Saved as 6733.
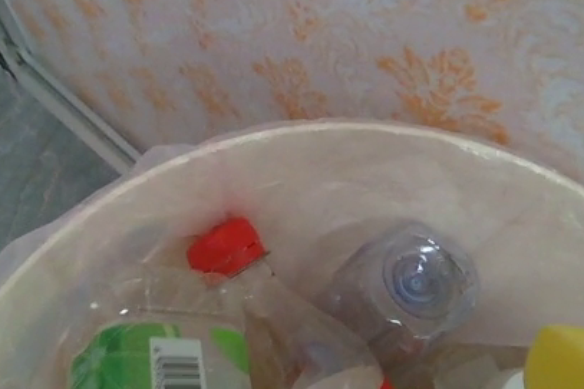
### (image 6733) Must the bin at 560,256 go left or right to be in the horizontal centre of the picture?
Left.

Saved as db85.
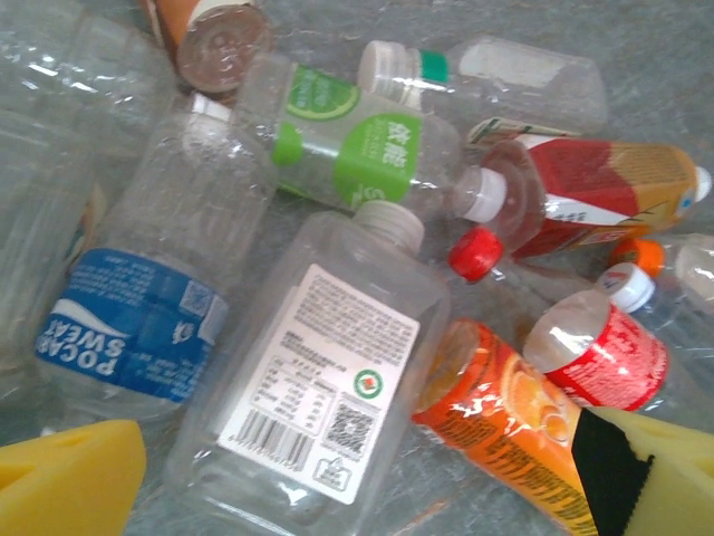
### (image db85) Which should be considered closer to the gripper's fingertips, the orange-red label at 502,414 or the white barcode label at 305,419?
The white barcode label.

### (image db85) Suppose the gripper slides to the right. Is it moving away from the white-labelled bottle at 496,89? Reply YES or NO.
NO.

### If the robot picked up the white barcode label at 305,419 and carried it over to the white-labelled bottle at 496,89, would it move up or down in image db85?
Up.

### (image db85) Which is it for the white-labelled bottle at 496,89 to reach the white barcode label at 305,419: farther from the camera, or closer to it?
Closer.

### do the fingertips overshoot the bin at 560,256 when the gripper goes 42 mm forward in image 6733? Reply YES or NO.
NO.

